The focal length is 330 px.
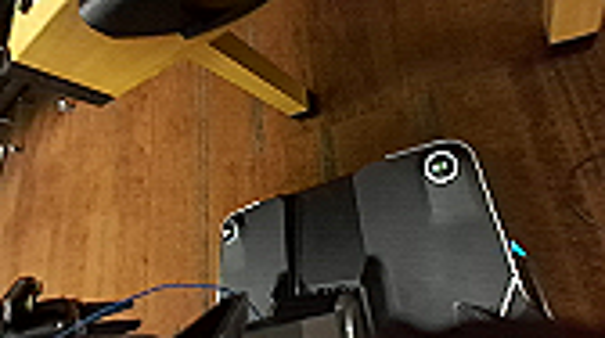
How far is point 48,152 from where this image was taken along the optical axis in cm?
249.5

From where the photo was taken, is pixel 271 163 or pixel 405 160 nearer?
pixel 405 160

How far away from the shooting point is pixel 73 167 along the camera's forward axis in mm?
2156

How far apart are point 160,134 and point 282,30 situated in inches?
32.06

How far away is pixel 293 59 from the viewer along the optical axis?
120.4 cm

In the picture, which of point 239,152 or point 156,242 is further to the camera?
point 156,242

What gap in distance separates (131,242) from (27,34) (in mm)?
1344

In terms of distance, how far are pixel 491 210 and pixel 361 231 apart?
0.221 m

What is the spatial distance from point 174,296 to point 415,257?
3.636ft

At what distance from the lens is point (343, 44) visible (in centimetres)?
108.7

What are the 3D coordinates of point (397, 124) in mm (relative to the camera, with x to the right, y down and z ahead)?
(273, -128, 925)

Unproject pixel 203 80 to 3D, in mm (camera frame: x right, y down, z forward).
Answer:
(-455, -409, 1505)

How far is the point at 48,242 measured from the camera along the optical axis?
7.065 ft

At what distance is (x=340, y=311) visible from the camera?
513 mm

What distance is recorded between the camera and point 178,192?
1445mm

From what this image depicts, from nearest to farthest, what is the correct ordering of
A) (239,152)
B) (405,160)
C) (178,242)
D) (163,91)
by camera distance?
(405,160)
(239,152)
(178,242)
(163,91)

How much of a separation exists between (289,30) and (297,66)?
0.171m

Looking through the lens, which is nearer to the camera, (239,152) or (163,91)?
(239,152)

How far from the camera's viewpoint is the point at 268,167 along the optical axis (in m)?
1.172

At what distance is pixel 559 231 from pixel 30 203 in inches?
125.44

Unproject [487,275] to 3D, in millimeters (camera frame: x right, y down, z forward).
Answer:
(274, 157, 479)

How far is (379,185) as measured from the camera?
0.625m

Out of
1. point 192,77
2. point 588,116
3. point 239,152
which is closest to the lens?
point 588,116
